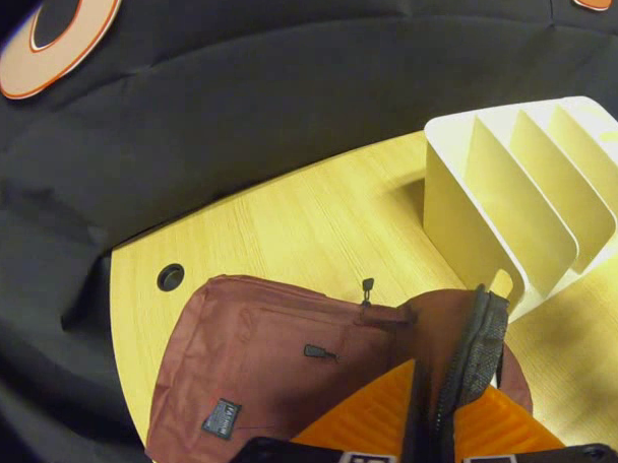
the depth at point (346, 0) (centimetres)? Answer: about 30.2 centimetres
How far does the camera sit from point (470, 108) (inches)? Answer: about 21.8 inches
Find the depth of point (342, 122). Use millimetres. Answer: about 506 millimetres
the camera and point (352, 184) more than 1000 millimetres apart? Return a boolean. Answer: false
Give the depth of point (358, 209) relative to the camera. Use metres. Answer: about 0.514 metres
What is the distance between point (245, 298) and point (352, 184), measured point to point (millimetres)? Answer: about 294 millimetres
